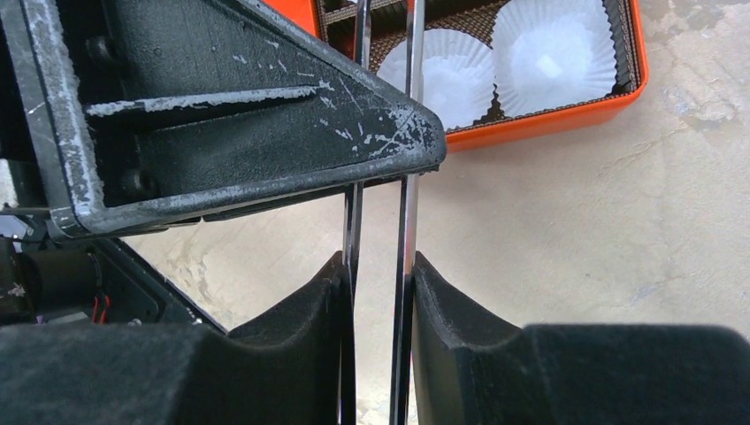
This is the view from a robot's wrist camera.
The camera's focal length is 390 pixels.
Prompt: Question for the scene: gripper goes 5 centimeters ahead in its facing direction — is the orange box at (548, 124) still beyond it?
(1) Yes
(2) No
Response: 1

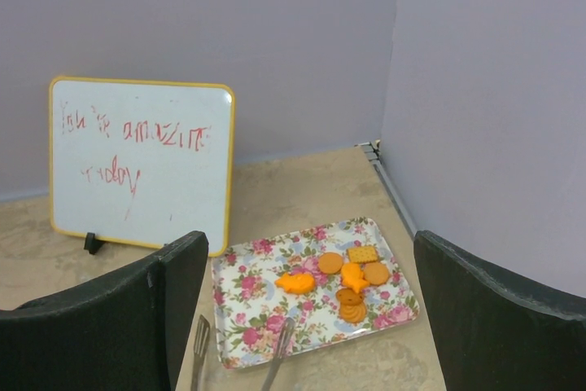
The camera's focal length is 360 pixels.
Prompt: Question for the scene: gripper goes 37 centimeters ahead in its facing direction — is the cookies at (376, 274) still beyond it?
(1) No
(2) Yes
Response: 1

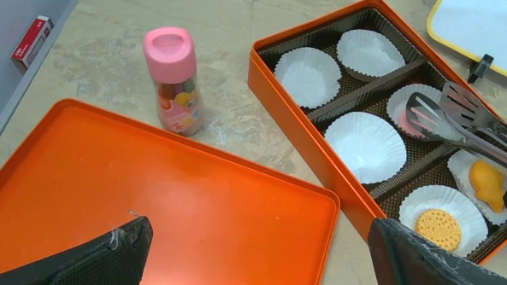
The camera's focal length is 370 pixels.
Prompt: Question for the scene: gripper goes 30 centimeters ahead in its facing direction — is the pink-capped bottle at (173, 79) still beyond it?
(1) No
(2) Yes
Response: 1

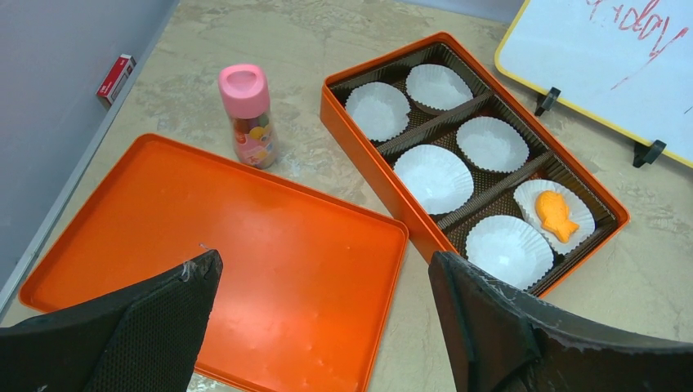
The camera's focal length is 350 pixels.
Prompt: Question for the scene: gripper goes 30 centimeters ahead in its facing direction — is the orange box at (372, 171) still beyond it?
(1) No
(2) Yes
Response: 1

